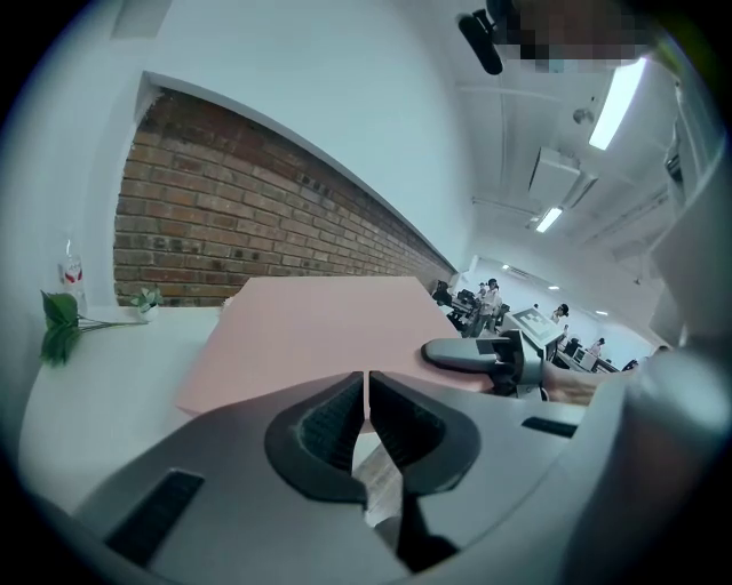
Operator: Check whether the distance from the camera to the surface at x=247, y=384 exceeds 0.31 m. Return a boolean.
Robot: false
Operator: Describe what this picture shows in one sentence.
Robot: A gripper faces a large pink box-like object on a white table with a green plant sprig and a bottle, beside a brick wall panel, with people in the background of a bright room.
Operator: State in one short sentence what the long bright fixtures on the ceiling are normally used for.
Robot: They are used to light up the room.
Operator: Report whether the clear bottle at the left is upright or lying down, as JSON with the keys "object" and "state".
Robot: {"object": "bottle", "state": "upright"}
